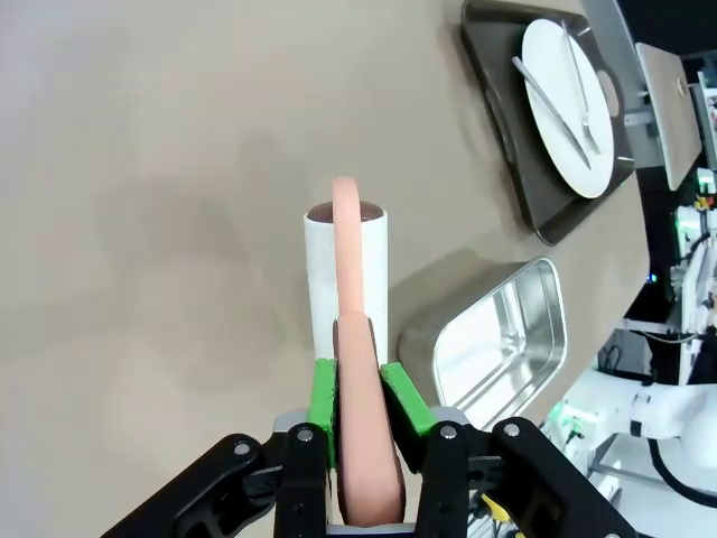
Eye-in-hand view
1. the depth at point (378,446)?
Approximately 4.4in.
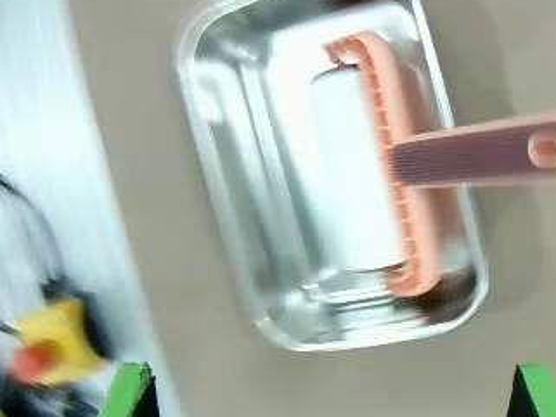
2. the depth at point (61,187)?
Approximately 25.3in.
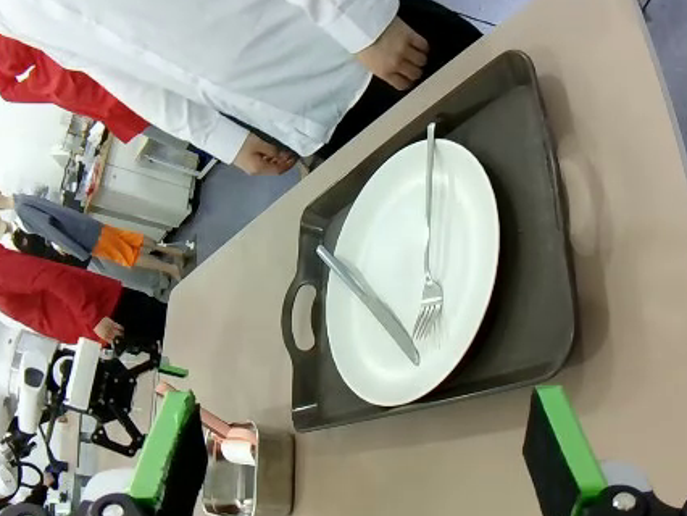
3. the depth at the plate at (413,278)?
Approximately 21.5in.
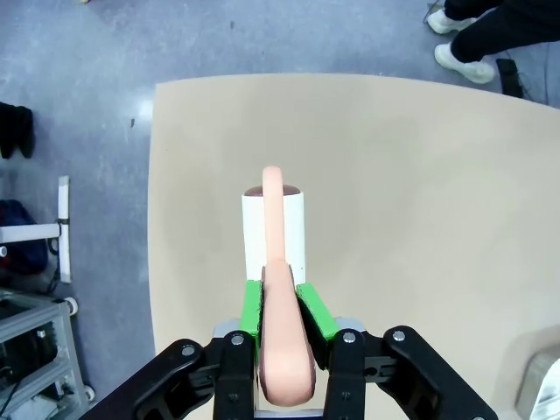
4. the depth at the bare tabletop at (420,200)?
Approximately 13.2in.
